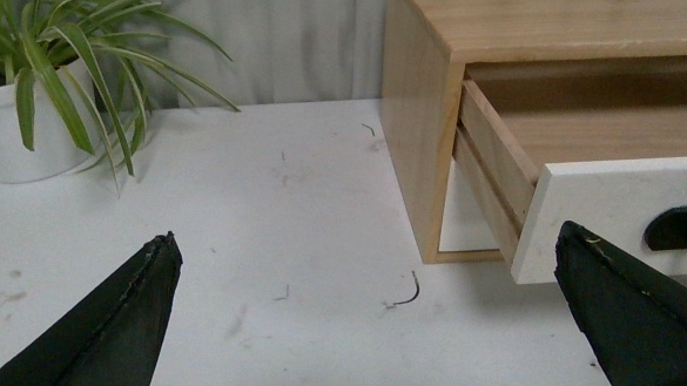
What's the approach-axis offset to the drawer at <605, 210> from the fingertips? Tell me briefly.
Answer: Roughly 10.4 cm ahead of the tips.
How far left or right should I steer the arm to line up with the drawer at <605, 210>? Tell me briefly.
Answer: Estimate: 13.9 cm to the right.
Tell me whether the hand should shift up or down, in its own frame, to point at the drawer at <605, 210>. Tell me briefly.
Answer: You'd move down.
